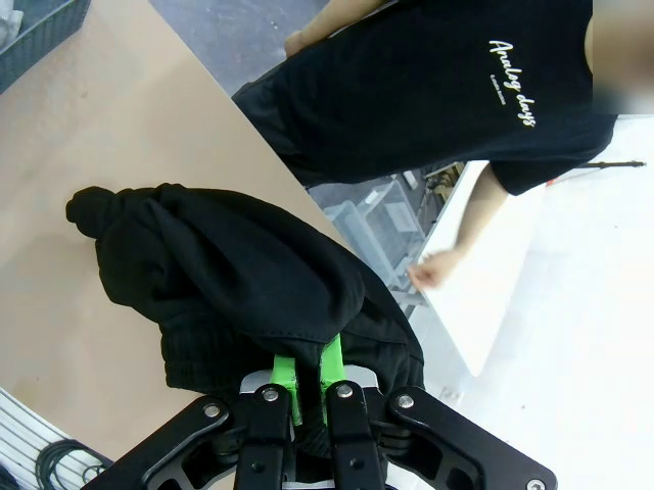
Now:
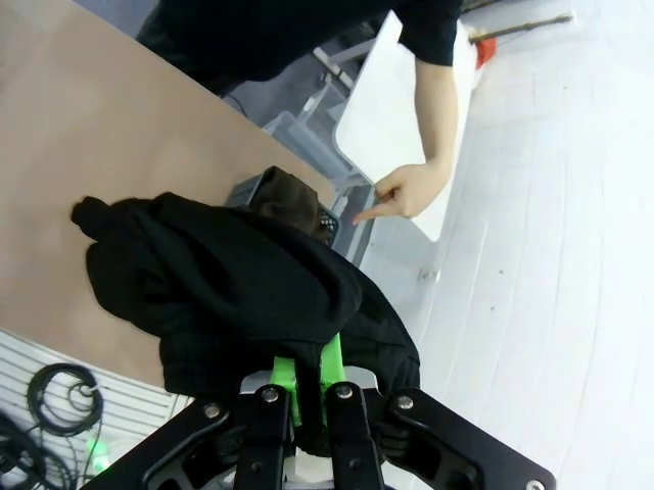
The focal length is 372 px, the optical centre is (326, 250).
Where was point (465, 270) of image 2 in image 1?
[488, 397]
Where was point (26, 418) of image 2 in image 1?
[29, 479]
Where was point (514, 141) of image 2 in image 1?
[560, 275]
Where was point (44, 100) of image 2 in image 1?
[129, 162]
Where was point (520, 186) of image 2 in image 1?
[558, 323]
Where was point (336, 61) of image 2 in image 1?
hidden
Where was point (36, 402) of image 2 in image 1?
[46, 470]
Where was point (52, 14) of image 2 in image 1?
[158, 53]
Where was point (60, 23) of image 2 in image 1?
[166, 68]
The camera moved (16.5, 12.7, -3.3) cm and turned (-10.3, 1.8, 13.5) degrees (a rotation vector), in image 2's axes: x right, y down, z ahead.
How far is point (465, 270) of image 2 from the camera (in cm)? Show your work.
Same point in image 1: (488, 397)
Lens distortion: too large to triangulate
Estimated depth ≈ 173.0 cm
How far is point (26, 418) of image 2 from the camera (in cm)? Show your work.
Same point in image 1: (29, 479)
Lens distortion: too large to triangulate
Estimated depth ≈ 55.5 cm
